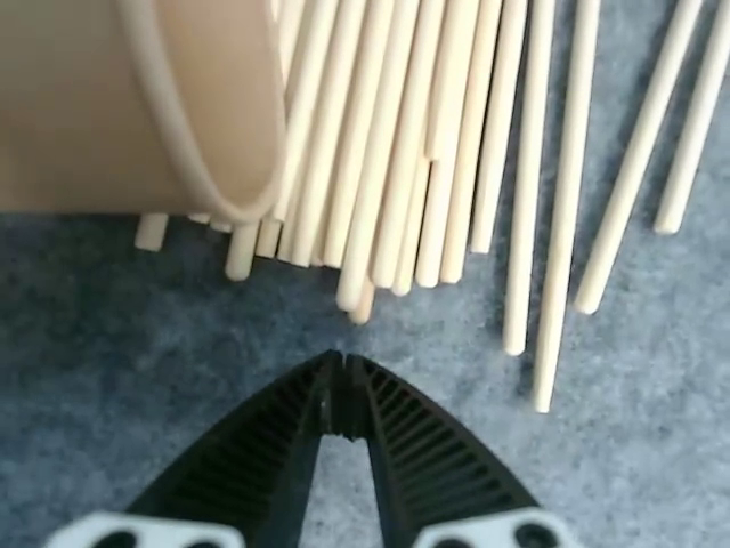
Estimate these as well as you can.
- distance the surface at x=199, y=478 to the sticks at x=302, y=114: 0.091 m
- the sticks at x=302, y=114 camera range: 0.135 m
- depth of the surface at x=145, y=290: 0.137 m
- distance camera to the surface at x=40, y=509: 0.125 m
- est. distance the surface at x=145, y=290 to the surface at x=226, y=355: 0.028 m
- the surface at x=199, y=478 depth (from camera): 0.084 m
- the surface at x=455, y=115 depth from viewpoint: 0.141 m
